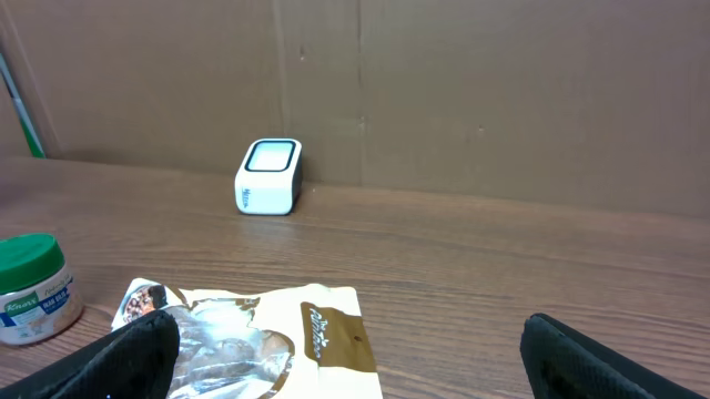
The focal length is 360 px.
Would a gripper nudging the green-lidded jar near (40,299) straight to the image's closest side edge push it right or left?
left

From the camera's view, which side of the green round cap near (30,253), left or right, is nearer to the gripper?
right

